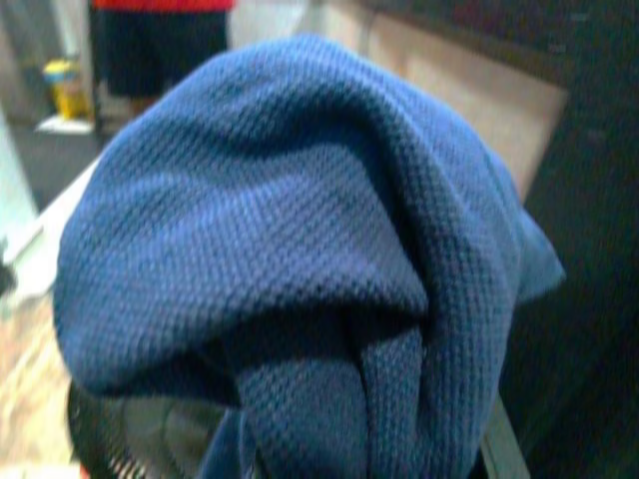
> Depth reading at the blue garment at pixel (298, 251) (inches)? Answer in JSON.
{"value_in": 2.2}
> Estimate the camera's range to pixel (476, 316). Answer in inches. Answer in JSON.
{"value_in": 2.3}
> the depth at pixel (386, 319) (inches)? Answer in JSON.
{"value_in": 2.4}
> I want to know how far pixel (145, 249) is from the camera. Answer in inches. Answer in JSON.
{"value_in": 2.3}
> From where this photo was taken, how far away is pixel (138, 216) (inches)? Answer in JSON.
{"value_in": 2.4}
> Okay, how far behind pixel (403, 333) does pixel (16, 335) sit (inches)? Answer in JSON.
{"value_in": 36.3}
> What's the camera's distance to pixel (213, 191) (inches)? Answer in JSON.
{"value_in": 2.4}
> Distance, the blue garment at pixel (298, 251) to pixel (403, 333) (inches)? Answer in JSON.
{"value_in": 0.8}
